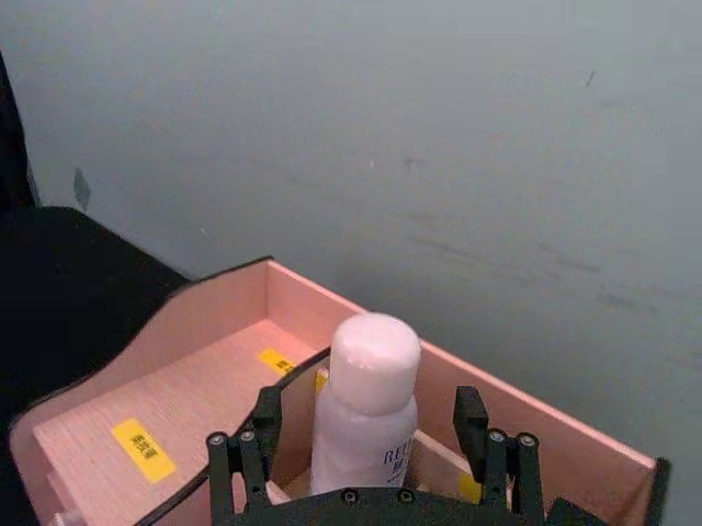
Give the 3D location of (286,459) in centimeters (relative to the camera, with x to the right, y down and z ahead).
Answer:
(-3.7, 11.7, 25.6)

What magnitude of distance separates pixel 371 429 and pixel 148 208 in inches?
21.00

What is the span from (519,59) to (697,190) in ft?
0.39

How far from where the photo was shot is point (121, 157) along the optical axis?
1.960 ft

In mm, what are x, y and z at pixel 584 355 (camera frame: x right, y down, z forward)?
(158, 62, 288)

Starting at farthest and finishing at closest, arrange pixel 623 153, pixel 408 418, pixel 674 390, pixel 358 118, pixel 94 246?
1. pixel 94 246
2. pixel 358 118
3. pixel 674 390
4. pixel 623 153
5. pixel 408 418

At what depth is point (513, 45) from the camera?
0.26m

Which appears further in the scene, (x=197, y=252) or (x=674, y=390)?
(x=197, y=252)

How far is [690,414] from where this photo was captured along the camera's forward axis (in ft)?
0.85

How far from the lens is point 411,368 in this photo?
0.535 feet

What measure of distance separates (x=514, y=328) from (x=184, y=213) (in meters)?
0.41

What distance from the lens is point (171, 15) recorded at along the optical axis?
44.0 cm

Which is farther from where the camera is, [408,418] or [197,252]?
[197,252]

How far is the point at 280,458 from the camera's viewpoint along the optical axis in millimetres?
251

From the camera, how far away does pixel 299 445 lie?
26.1 centimetres

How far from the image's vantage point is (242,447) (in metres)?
0.13

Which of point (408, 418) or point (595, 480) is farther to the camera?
point (595, 480)

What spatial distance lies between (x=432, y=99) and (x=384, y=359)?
0.21m

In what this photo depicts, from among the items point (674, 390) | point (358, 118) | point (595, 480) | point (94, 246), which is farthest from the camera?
point (94, 246)

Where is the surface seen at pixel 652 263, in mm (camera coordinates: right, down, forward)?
(175, 0, 247)

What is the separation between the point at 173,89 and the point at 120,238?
11.47 inches

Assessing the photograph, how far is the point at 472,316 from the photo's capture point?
1.088 feet

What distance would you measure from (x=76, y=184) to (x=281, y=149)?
51.2 cm
